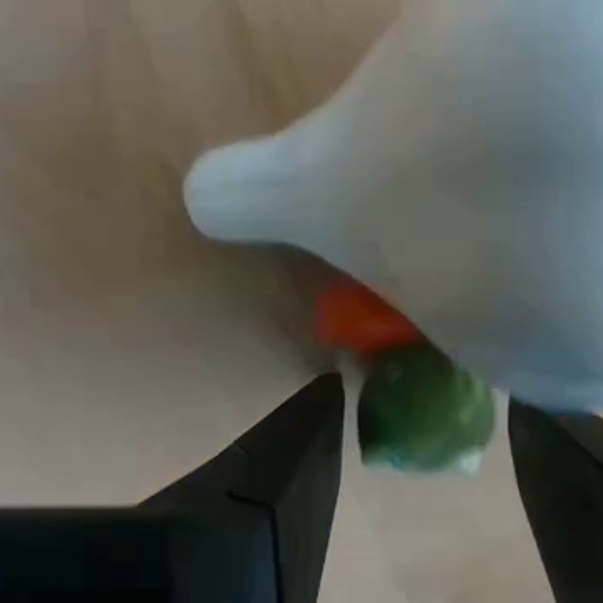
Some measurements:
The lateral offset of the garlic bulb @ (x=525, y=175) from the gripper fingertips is 0.4cm right.
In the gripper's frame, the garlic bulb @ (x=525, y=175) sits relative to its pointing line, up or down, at 4.9cm up.
